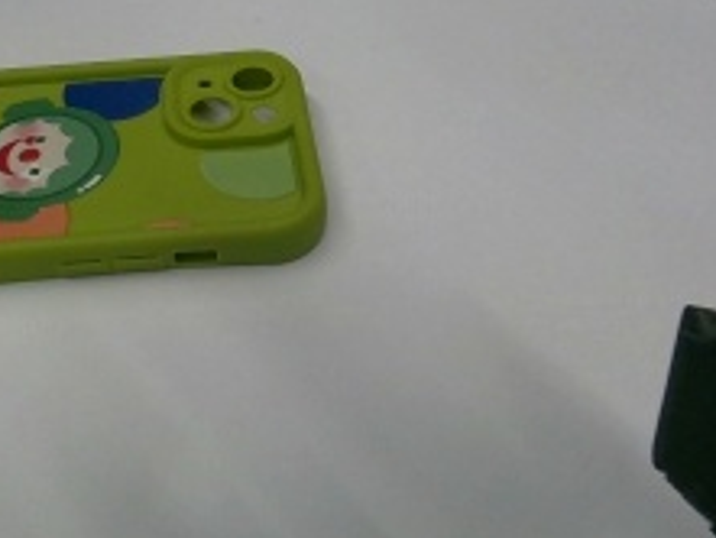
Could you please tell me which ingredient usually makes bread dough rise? Yeast.
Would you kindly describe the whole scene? A lime green phone case with a cartoon face and colourful patches lies on a plain, pale surface, partly cut off by the left edge. A dark object, probably part of the gripper, shows at the lower right edge. The rest of the surface is empty apart from soft shadows.
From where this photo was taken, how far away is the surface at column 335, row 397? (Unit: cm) 15.9
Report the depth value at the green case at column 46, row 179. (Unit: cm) 17.7
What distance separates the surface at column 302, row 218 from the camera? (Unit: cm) 17.7
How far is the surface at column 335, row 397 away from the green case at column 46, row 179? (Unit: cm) 9.5
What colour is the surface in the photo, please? White or pale grey.
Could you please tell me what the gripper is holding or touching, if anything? Nothing that can be seen.
